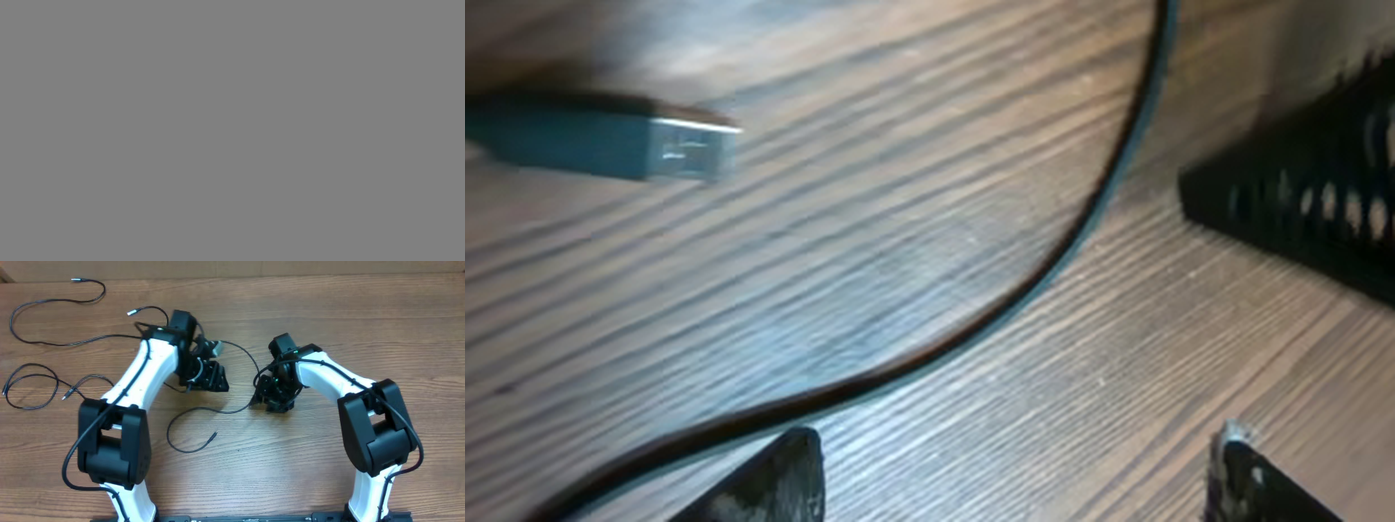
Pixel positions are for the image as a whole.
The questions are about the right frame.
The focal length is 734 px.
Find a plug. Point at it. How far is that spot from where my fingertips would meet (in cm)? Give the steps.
Where the fingertips would meet: at (1019, 471), depth ~ 9.5 cm
Plug: at (644, 142), depth ~ 13.2 cm
Forward = object depth - fingertip depth = 13.2 - 9.5 = 3.7 cm
Right of the fingertips ~ -6.8 cm
Down from the fingertips ~ -4.6 cm
Total distance = sqrt(forward**2 + right**2 + down**2) = sqrt(3.7**2 + (-6.8)**2 + (-4.6)**2) = 9.0 cm
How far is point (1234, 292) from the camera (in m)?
0.24
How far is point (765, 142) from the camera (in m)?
0.15
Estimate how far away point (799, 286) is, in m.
0.16
